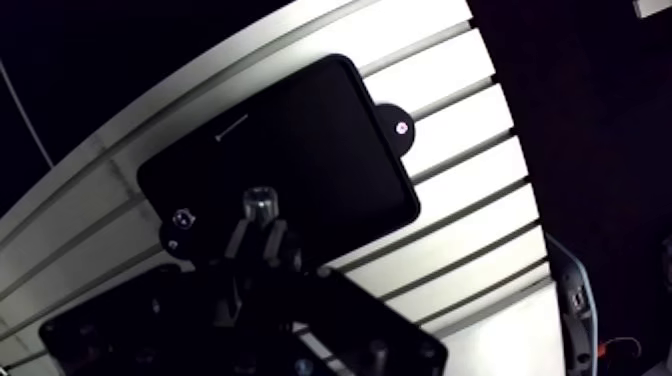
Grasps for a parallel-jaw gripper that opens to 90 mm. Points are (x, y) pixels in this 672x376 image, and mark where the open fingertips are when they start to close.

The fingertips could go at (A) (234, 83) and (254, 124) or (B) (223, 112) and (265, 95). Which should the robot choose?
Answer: A

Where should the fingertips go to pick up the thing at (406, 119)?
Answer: [[257, 61], [283, 116]]

